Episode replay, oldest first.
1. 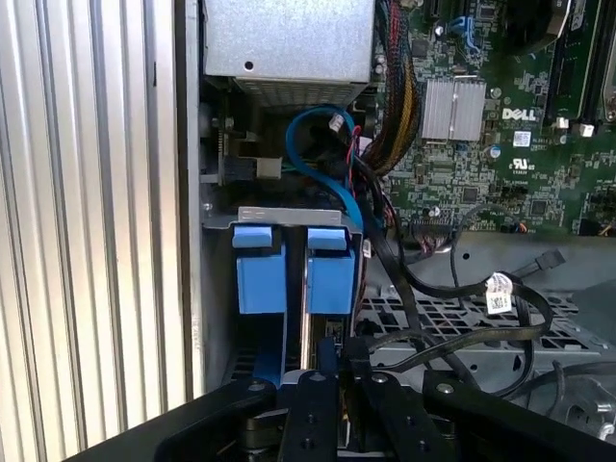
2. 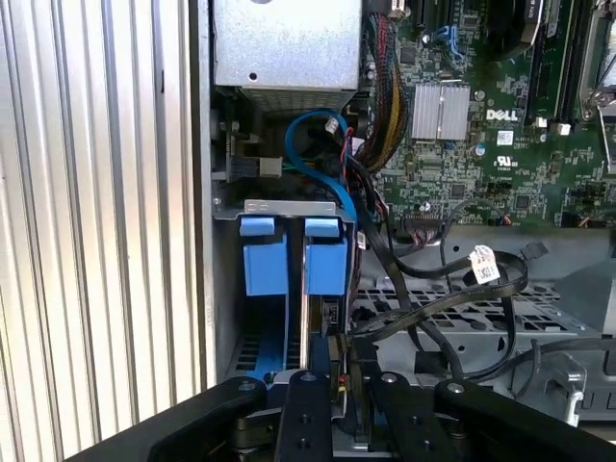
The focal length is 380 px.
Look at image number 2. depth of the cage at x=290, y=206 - 18 centimetres
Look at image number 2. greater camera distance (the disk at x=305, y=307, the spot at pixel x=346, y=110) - the spot at pixel x=346, y=110
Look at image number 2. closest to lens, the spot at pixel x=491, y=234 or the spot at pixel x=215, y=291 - the spot at pixel x=215, y=291
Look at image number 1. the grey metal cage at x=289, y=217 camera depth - 16 centimetres
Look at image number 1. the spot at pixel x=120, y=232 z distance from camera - 32 centimetres
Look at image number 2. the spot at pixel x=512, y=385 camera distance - 26 centimetres
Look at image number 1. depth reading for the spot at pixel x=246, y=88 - 16 centimetres
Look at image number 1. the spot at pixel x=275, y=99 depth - 19 centimetres
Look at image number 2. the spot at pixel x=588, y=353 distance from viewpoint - 26 centimetres
